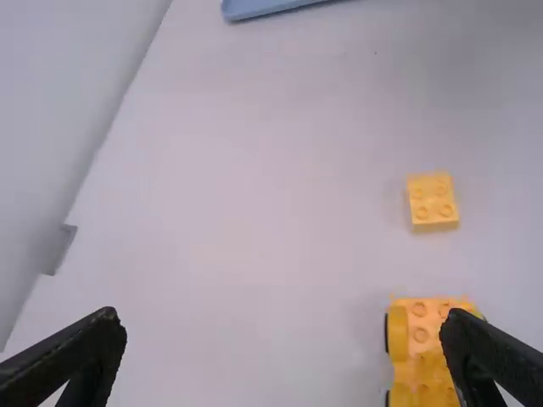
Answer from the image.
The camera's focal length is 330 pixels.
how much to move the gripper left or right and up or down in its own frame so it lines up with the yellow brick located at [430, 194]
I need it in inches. The gripper should go 4.5 inches to the right and 1.1 inches down.
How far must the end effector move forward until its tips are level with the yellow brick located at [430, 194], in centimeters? 15.7 centimeters or so.
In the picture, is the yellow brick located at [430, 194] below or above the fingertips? The yellow brick located at [430, 194] appears above the fingertips in the picture.
